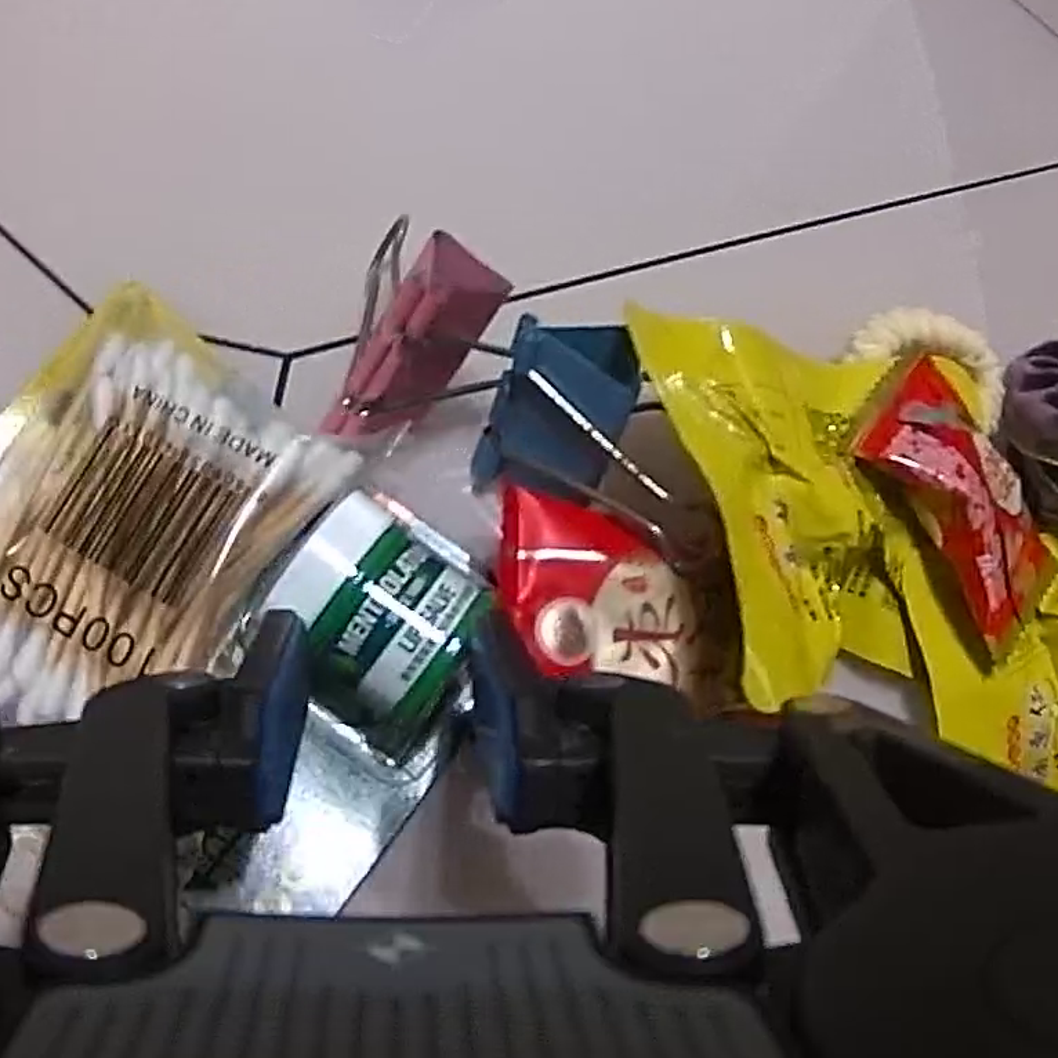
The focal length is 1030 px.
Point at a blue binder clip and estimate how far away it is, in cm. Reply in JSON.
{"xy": [571, 383], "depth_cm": 19.0}
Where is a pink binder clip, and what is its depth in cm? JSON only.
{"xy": [410, 351], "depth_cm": 19.2}
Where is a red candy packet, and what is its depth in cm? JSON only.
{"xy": [916, 438], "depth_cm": 20.4}
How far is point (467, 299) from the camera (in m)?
0.19
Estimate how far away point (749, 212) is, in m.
0.27
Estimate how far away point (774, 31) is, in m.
0.31
